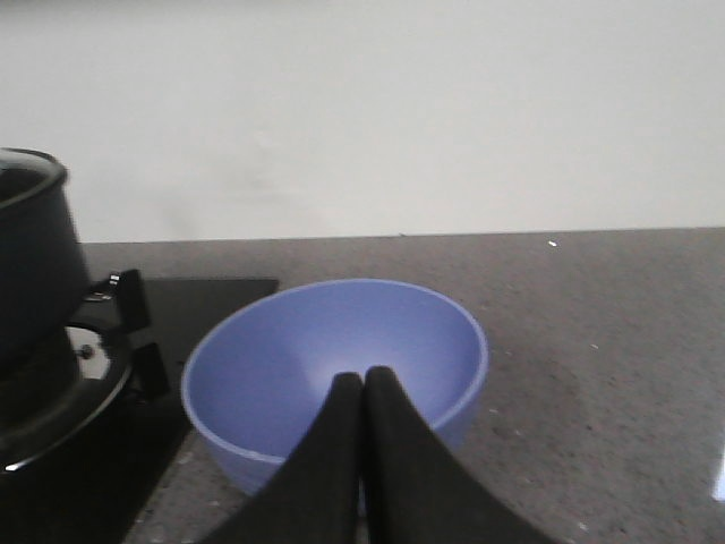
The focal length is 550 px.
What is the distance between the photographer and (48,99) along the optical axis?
1.879 ft

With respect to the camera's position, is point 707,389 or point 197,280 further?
point 197,280

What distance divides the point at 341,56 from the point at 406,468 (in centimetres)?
50.6

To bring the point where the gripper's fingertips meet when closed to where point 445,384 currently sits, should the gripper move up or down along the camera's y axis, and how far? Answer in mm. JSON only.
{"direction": "down", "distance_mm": 35}

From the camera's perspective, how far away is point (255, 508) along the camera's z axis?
0.068 meters

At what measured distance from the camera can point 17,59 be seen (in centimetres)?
55.8

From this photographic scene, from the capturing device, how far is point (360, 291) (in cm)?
34.2

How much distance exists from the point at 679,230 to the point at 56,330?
1.722 feet

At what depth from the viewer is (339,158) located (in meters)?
0.575

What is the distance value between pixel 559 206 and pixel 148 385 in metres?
0.424

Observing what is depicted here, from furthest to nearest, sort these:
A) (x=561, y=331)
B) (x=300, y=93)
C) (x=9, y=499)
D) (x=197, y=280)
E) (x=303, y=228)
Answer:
(x=303, y=228), (x=300, y=93), (x=197, y=280), (x=561, y=331), (x=9, y=499)

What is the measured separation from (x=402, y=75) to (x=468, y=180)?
0.411 feet

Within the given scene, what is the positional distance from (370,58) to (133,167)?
27.9 cm

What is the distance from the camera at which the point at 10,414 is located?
1.080 feet

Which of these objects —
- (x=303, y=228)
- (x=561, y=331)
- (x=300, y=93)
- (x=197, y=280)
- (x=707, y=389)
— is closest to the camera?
(x=707, y=389)

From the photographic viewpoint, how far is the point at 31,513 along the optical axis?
0.943 feet

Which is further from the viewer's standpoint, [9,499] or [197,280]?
[197,280]

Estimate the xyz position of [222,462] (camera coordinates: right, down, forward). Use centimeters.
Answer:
(-6.1, 8.5, 23.4)

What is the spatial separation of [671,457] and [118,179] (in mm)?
564

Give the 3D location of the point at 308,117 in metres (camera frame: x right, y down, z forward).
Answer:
(-0.059, -0.144, 0.558)

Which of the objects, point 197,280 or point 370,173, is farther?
point 370,173

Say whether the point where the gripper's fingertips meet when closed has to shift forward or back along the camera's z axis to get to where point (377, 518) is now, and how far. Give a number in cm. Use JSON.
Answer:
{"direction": "back", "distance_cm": 4.0}

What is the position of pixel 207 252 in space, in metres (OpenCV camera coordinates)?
(-0.166, -0.008, 0.580)

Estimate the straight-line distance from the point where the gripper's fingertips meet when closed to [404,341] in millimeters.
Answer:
217

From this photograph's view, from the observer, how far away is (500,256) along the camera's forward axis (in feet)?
1.687

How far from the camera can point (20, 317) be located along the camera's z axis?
0.303 metres

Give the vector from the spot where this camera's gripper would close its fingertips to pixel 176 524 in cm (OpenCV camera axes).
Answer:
(-9.6, 10.0, 16.3)
